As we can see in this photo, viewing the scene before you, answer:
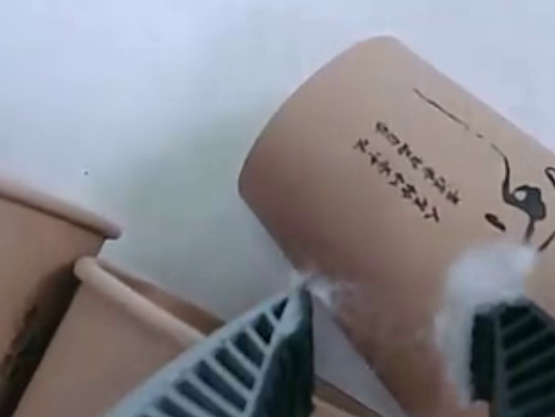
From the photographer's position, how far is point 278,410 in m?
0.109

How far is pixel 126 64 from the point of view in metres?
0.218

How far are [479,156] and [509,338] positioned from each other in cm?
5.3

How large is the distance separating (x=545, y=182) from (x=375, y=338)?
4.5 cm

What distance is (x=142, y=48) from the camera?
0.721 ft

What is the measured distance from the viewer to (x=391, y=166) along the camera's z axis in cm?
15.3

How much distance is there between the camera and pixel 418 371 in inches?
5.92

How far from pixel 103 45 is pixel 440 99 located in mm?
102

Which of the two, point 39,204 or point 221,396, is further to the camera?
point 39,204

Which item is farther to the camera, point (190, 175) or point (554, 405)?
point (190, 175)

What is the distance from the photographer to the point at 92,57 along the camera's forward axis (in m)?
0.219

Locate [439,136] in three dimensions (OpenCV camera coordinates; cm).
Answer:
(3.2, -1.4, 15.4)

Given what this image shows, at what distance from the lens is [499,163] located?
15.1cm

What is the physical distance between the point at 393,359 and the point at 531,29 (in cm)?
12.1

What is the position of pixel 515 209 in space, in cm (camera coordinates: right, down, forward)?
(4.4, 0.0, 14.5)

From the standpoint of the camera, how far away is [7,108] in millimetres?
214

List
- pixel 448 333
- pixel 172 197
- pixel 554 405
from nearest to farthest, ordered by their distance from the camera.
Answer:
1. pixel 554 405
2. pixel 448 333
3. pixel 172 197

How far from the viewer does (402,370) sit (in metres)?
0.154

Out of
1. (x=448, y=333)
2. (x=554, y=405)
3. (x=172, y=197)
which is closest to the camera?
(x=554, y=405)

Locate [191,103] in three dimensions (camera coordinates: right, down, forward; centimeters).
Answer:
(-2.3, -2.8, 21.7)

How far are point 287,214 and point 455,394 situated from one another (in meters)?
0.050

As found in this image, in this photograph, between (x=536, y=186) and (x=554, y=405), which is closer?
(x=554, y=405)

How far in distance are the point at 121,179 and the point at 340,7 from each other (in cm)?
7.8
